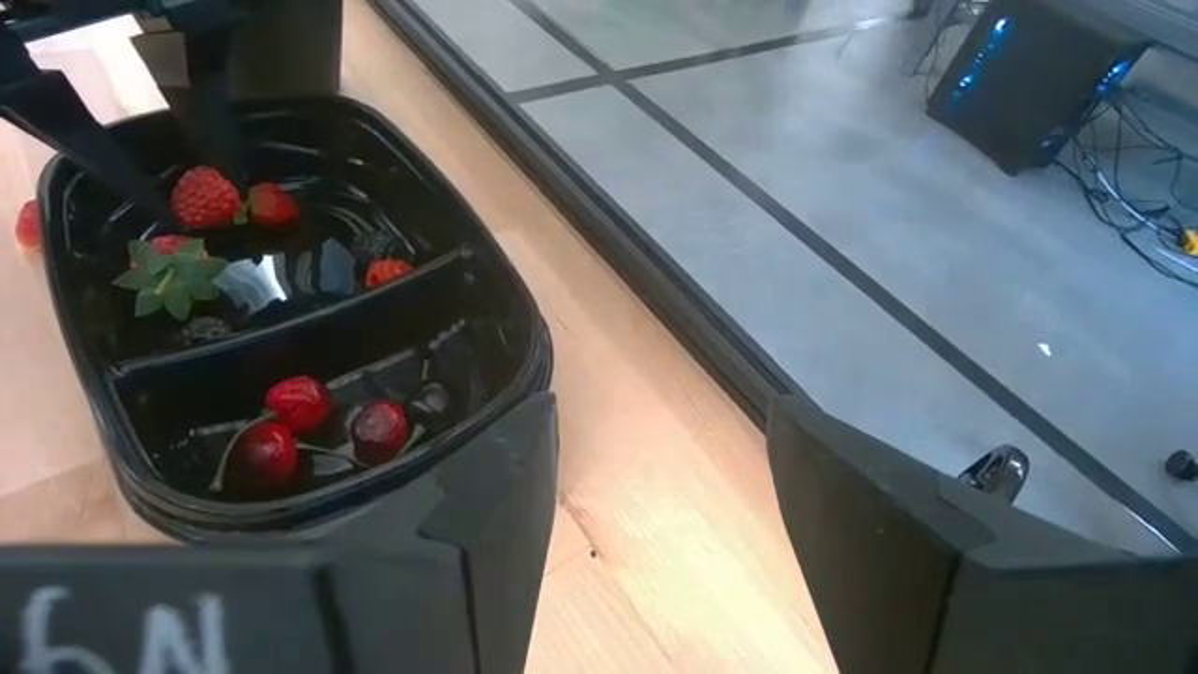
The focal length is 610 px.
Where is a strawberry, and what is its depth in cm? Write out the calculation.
Location: (206, 199)
Opposite edges: (202, 167), (208, 226)
Size in pixels = sqrt((208 - 202)^2 + (226 - 167)^2) = 59 px
Physical size: about 2.6 cm
Distance = focal length * physical size / size in pixels = 610 * 2.6 / 59 = 26.9 cm
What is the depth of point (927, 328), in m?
1.659
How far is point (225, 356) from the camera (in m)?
0.230
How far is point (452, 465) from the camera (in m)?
0.073
